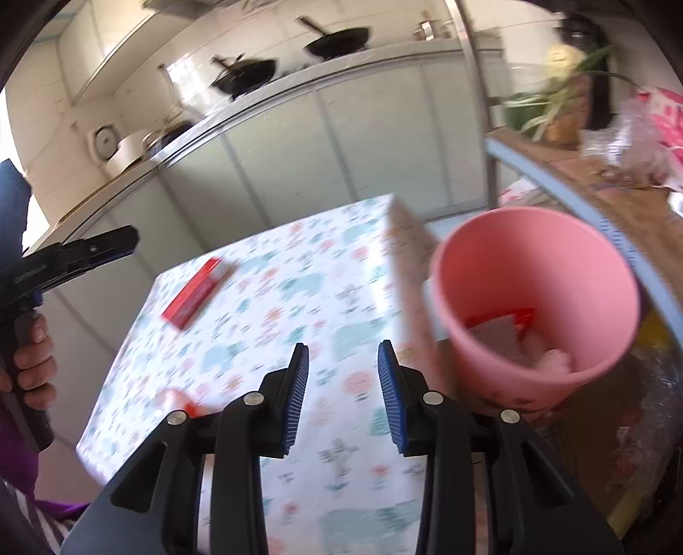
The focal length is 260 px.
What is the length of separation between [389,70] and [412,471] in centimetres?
104.4

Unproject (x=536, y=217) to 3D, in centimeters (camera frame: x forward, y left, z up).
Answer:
(25.0, -23.8, 8.0)

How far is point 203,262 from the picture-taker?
45.6cm

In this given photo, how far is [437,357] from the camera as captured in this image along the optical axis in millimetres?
206

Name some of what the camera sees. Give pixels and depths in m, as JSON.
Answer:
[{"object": "long red box", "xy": [195, 291], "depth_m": 0.358}, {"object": "flower-patterned tablecloth", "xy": [273, 308], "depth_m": 0.303}, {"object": "pink bucket", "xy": [534, 308], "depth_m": 0.323}]

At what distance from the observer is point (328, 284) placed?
0.984 feet

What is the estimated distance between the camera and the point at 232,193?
1022mm

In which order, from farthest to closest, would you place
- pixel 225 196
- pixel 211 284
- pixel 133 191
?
pixel 225 196, pixel 133 191, pixel 211 284

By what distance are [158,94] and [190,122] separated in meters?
0.570

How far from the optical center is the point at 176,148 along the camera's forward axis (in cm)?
84.5

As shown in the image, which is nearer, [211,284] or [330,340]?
[330,340]

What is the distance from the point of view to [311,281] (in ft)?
1.033

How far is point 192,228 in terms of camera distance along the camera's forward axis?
1.125 m

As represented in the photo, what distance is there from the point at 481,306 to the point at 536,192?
1.162 feet

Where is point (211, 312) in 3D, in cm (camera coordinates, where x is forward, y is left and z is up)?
(34.2, 18.7, -4.3)

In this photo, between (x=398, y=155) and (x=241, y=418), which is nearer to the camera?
(x=241, y=418)

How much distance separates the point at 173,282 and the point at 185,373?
27.1 centimetres

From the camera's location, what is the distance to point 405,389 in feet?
0.283
